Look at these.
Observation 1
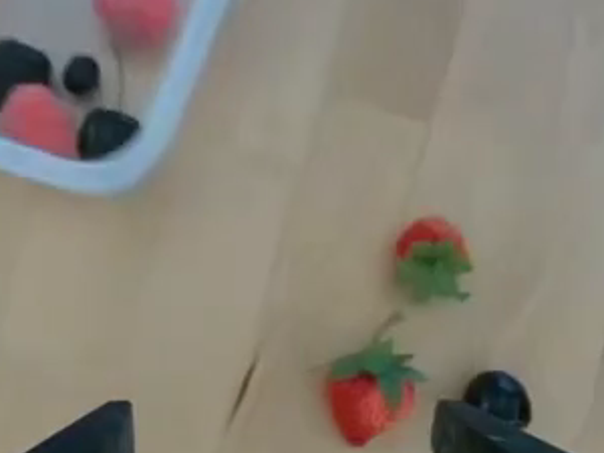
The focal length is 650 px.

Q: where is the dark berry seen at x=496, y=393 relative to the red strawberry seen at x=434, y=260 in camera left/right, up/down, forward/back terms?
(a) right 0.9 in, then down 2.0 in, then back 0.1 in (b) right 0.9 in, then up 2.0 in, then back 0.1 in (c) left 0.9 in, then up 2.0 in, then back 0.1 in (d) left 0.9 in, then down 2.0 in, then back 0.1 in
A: a
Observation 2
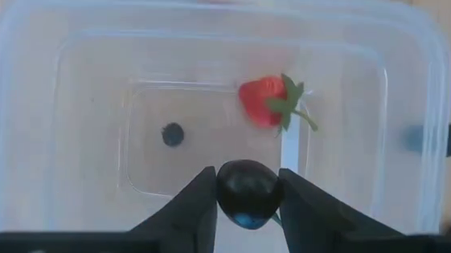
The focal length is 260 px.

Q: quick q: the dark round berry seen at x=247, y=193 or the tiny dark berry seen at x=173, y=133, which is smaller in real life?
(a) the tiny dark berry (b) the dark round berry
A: a
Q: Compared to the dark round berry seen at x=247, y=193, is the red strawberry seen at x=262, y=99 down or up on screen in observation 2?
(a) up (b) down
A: a
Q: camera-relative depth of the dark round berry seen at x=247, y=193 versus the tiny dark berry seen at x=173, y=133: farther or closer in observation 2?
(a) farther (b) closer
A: b
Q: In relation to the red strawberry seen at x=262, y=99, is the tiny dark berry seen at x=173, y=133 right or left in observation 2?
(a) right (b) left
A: b
